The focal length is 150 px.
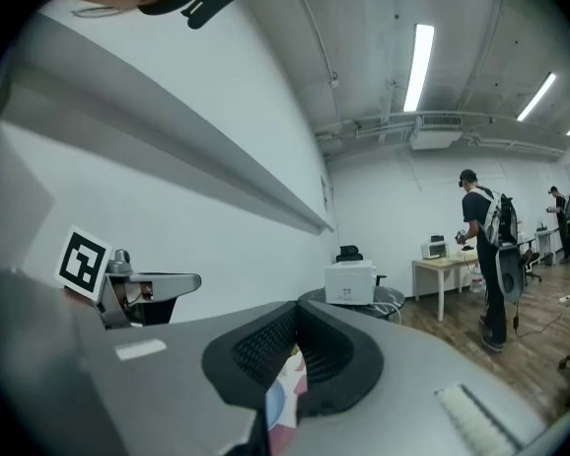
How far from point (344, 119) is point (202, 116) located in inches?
100.81

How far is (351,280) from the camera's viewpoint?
0.808m

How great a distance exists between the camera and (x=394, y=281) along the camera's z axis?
2.090m

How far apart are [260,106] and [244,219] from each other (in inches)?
24.12

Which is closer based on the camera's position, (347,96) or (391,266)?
(347,96)

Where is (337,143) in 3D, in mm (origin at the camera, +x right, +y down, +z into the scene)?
(952, -1567, 2407)

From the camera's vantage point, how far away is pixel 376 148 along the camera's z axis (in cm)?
242.9

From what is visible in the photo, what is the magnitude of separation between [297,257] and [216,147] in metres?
1.019

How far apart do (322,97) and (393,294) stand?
2.360m

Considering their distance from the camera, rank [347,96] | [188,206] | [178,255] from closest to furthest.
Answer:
[178,255]
[188,206]
[347,96]

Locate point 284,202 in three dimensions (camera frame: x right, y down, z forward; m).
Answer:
(-0.005, -0.193, 1.123)

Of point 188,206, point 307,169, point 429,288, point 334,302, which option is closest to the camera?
point 188,206

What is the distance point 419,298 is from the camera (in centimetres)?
183.5

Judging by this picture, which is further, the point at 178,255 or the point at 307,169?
the point at 307,169

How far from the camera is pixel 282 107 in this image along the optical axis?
3.199ft

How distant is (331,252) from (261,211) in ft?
5.966

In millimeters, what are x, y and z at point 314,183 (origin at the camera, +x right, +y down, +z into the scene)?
(319, -501, 1581)

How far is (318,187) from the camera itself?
1.745 metres

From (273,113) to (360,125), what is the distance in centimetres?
168.2

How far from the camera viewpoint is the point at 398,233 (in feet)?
7.132

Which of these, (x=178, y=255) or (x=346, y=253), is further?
(x=346, y=253)

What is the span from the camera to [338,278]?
0.857 meters

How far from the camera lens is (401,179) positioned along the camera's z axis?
2222 millimetres
